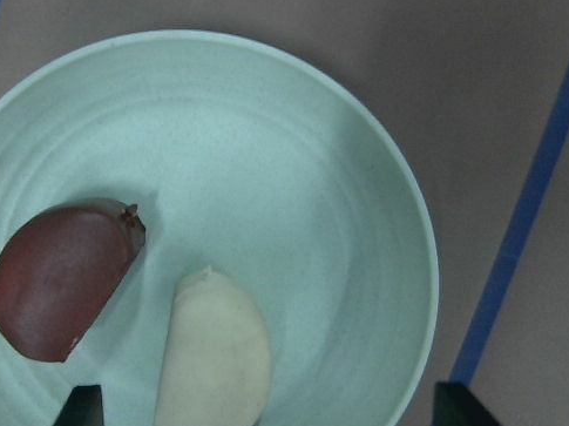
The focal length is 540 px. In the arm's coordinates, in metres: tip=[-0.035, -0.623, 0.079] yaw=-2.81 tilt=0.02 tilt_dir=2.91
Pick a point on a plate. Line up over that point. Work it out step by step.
Plate: pixel (262, 175)
Spot straight below the gripper: (255, 346)
Gap right in the picture ≈ 0.005 m
Gap up in the picture ≈ 0.061 m
Picture right, in the arm's axes = (cos(yaw), sin(yaw)) = (cos(-2.81), sin(-2.81)) = (-0.946, -0.326)
Picture up, in the arm's axes = (-sin(yaw), cos(yaw)) = (0.326, -0.946)
Move = gap right × picture right + gap up × picture up = 0.005 × (-0.946, -0.326) + 0.061 × (0.326, -0.946) = (0.015, -0.059) m
New position = tip + move = (-0.035, -0.623) + (0.015, -0.059) = (-0.020, -0.682) m
Distance to move = √(0.015² + (-0.059)²) = 0.061 m
Lined up before moving (within 0.02 m)? 0.061 ≥ 0.02, so no
